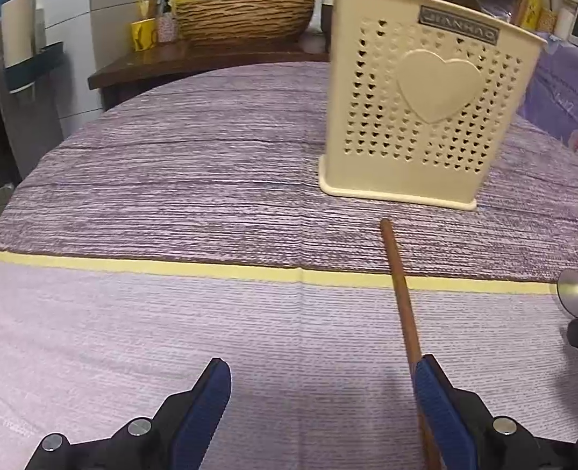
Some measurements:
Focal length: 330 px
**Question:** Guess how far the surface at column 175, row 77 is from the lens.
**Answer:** 737 millimeters.

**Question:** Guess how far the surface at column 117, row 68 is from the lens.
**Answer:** 701 millimeters.

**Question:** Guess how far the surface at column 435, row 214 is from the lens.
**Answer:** 236 millimeters.

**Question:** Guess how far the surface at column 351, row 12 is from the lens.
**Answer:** 156 millimeters.

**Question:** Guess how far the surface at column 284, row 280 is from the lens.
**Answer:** 187 millimeters.

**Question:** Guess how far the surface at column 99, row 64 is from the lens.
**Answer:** 725 millimeters.

